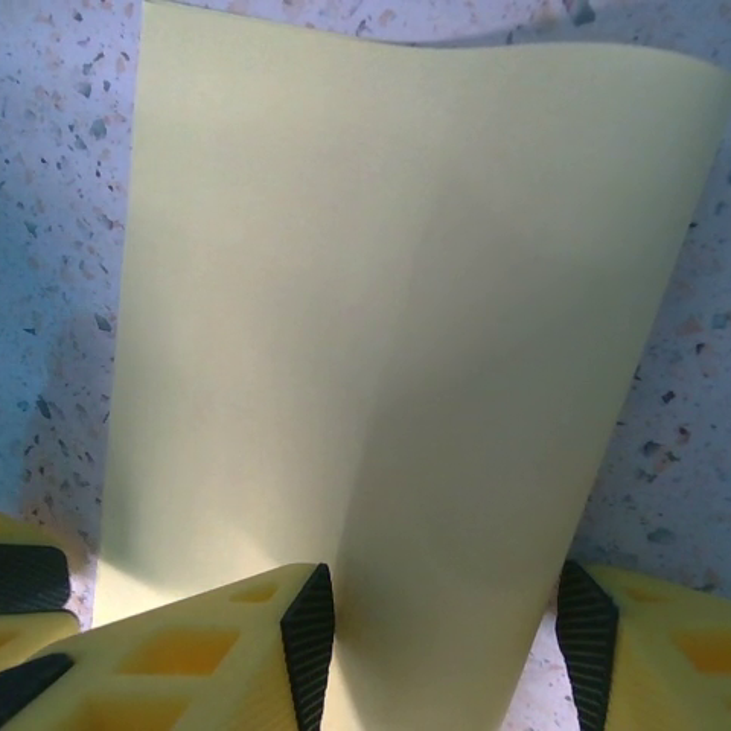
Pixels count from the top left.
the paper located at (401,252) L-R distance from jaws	Left by 0.7 centimetres
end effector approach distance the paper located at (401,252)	2.0 centimetres
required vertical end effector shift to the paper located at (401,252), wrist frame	Up by 4.9 centimetres
